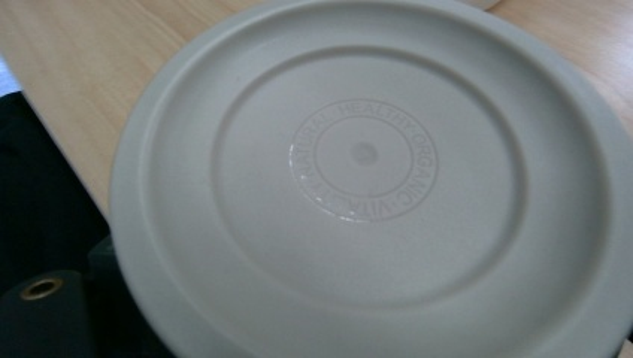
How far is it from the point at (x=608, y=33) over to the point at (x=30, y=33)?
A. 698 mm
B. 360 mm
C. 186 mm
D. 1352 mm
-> B.
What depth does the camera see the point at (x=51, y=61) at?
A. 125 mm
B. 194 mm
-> B.
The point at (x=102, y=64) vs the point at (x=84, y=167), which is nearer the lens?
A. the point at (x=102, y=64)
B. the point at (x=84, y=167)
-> B.
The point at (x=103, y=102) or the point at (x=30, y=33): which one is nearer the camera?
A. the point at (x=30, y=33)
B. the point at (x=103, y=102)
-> B.
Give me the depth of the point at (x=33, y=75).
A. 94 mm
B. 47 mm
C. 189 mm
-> C.
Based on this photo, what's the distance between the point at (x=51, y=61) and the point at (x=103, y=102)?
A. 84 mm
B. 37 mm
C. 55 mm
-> C.
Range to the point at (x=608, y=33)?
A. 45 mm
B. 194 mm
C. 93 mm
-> B.
